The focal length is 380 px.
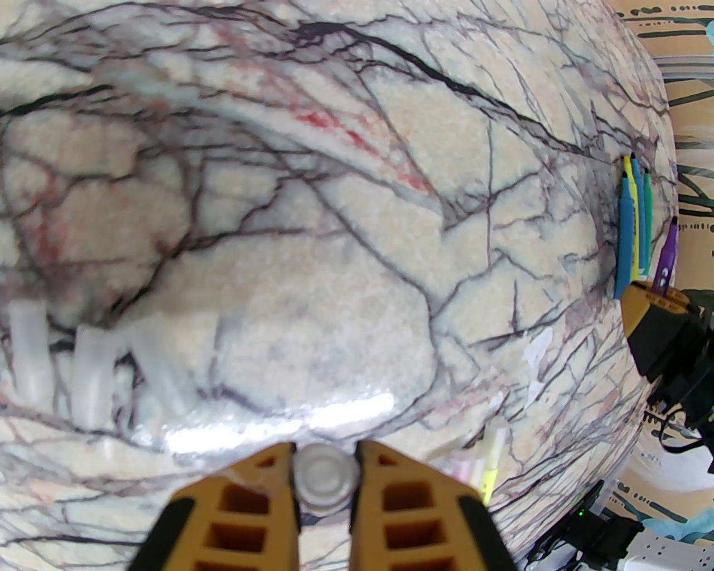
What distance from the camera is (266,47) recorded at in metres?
0.120

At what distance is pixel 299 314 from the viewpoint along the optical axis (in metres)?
0.143

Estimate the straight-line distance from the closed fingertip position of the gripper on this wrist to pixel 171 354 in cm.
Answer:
6.3

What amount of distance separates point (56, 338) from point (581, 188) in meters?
0.314

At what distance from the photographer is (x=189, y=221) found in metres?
0.121

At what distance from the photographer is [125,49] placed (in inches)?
3.92

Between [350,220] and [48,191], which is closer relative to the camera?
[48,191]

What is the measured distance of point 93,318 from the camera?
0.112 meters

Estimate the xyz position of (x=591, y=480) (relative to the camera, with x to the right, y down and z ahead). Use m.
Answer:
(0.401, 0.310, 0.369)

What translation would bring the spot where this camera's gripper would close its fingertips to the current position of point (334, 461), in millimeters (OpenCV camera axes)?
(8, -5, -18)

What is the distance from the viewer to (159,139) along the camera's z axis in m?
0.112

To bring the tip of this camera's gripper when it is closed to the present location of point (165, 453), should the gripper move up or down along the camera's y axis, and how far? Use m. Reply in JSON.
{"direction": "down", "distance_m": 0.028}

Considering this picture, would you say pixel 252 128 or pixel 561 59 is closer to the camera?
pixel 252 128

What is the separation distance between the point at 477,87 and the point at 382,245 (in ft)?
0.330

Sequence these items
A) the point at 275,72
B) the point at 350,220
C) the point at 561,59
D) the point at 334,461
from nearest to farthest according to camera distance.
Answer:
the point at 334,461, the point at 275,72, the point at 350,220, the point at 561,59

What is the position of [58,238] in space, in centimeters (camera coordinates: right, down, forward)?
(-9.2, -1.2, 10.3)

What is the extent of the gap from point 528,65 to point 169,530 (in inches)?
10.49

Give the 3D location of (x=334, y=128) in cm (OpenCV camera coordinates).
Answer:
(0.4, -5.6, 13.6)

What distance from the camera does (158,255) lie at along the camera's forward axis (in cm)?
11.9

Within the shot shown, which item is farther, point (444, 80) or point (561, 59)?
point (561, 59)

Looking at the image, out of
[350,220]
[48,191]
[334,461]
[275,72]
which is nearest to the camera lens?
[334,461]

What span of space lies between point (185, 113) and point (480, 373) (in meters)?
0.193

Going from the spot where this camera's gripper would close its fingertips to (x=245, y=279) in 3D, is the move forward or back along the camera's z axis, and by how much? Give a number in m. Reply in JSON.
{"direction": "forward", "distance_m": 0.041}

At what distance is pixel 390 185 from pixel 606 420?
43.1 cm

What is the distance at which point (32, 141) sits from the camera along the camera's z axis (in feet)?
0.302

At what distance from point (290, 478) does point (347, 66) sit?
0.470 ft

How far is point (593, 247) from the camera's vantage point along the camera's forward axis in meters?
0.230
